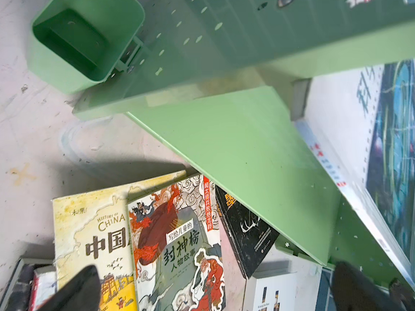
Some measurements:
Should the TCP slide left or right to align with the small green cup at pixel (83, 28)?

Left for the small green cup at pixel (83, 28).

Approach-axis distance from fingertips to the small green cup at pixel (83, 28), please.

It's 0.246 meters.

